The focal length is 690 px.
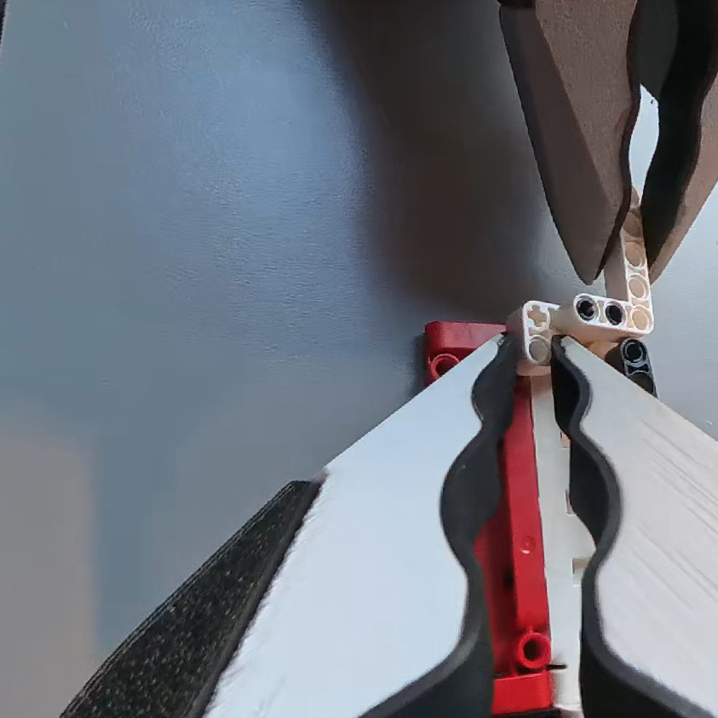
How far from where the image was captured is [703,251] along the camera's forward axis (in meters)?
0.19

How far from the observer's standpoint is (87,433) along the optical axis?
0.513ft

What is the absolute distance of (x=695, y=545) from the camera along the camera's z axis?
7.5 centimetres

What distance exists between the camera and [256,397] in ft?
0.53

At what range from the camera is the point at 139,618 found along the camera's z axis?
14.6 cm

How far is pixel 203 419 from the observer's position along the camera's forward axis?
15.9cm

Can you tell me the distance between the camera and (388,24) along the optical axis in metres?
0.20

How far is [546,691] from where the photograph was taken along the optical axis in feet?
0.44

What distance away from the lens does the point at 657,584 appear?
71 millimetres
